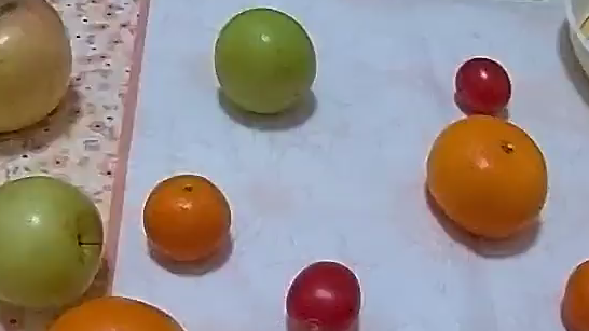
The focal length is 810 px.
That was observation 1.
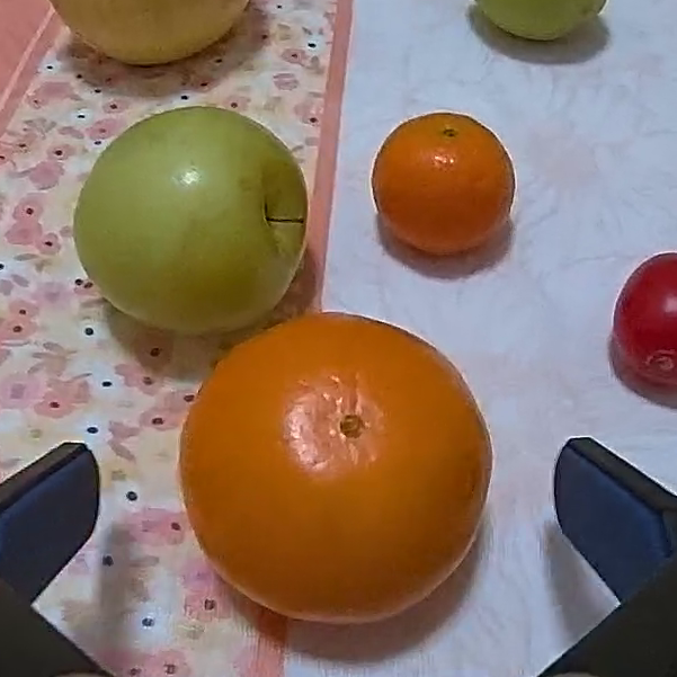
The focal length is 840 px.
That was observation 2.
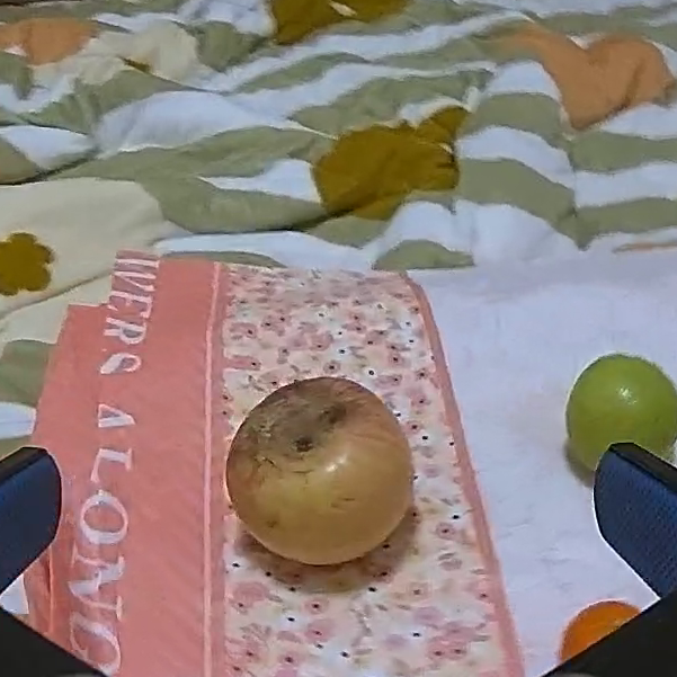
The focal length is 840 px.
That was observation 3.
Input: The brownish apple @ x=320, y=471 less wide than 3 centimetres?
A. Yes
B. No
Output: B
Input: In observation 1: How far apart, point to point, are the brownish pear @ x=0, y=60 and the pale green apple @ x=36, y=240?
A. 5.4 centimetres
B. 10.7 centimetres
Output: B
